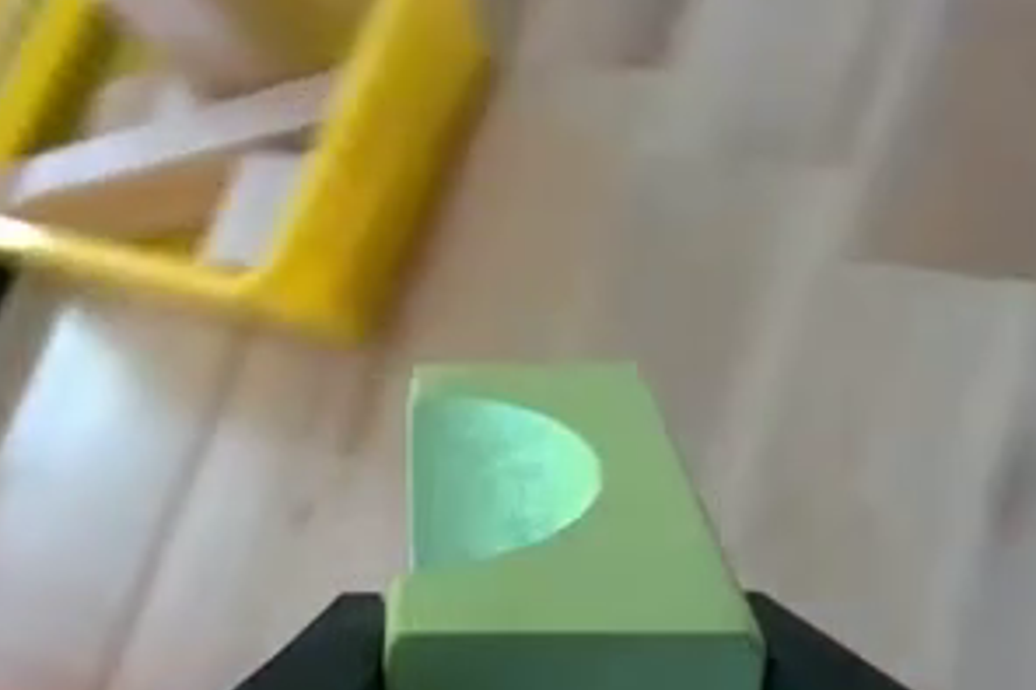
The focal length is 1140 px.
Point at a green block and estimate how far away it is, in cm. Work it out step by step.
Pixel: (575, 660)
Endpoints: (390, 642), (761, 642)
Size in the image = 761 - 390 = 371 px
True size: about 2.8 cm
Distance from the camera = focal length * true size / size in the image = 1140 * 2.8 / 371 = 8.6 cm
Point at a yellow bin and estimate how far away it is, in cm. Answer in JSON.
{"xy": [8, 57], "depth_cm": 32.6}
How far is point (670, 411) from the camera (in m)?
0.243
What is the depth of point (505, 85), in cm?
29.3
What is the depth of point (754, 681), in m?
0.088
